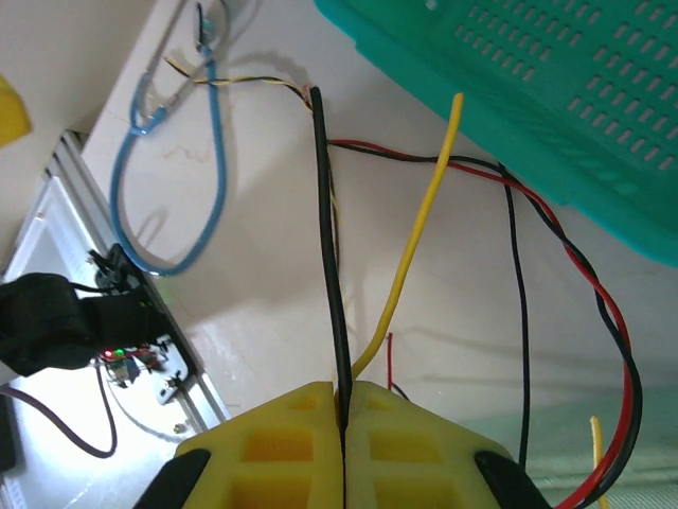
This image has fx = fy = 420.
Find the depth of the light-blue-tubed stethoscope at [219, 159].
approx. 16.7 in

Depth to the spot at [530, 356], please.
approx. 10.8 in

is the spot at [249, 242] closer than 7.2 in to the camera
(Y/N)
N

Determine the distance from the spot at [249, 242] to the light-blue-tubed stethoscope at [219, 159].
approx. 3.7 in

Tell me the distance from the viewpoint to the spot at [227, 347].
approx. 16.6 in

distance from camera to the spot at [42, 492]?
approx. 24.4 in

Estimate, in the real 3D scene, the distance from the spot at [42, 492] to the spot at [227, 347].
approx. 18.3 in

